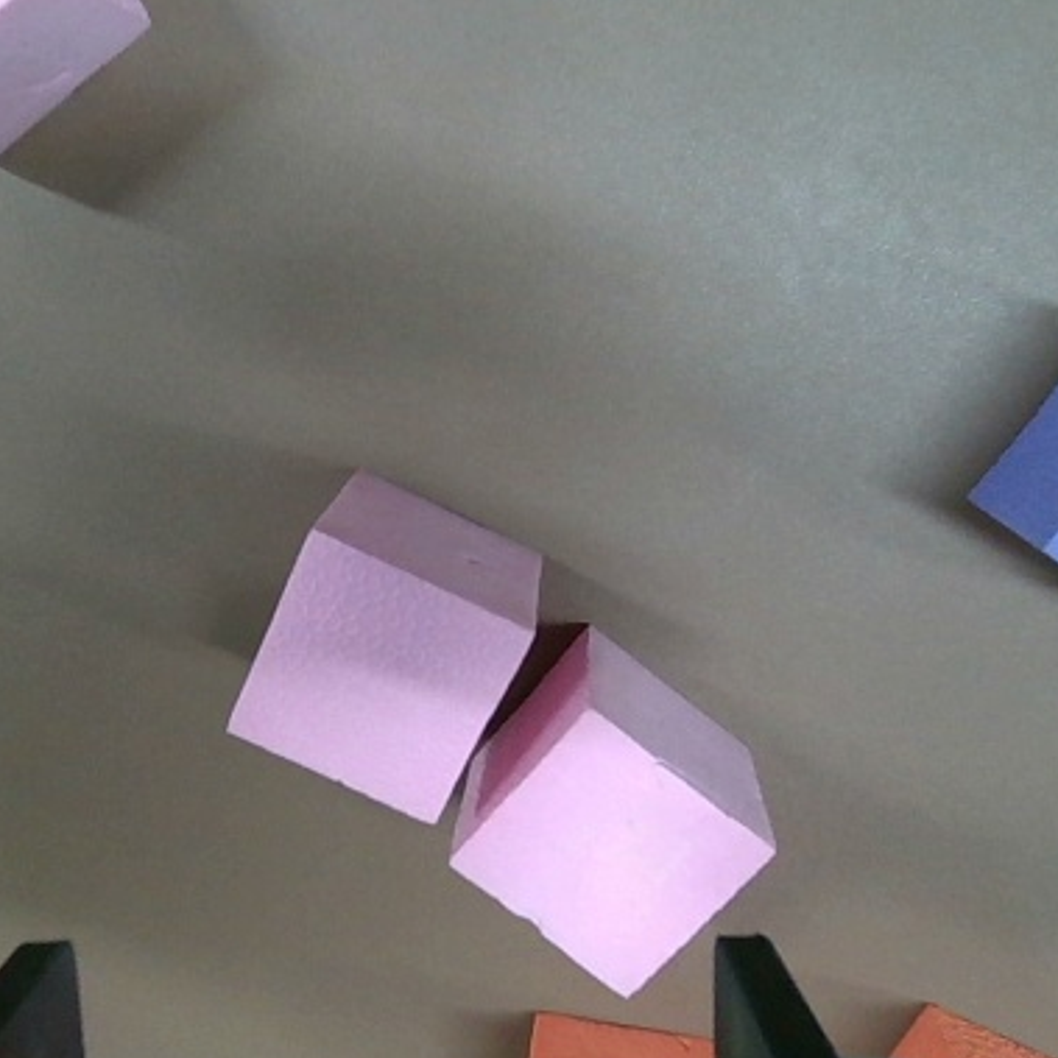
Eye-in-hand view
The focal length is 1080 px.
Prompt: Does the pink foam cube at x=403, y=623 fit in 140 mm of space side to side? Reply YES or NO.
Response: YES

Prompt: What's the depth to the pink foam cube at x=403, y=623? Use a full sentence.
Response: The distance from the camera to the pink foam cube at x=403, y=623 comes out to 260 mm.

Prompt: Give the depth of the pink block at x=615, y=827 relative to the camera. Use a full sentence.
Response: The pink block at x=615, y=827 lies at roughly 272 mm from the camera.

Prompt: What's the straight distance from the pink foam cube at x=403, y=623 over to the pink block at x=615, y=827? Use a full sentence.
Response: The distance separating the pink foam cube at x=403, y=623 and the pink block at x=615, y=827 is roughly 75 mm.

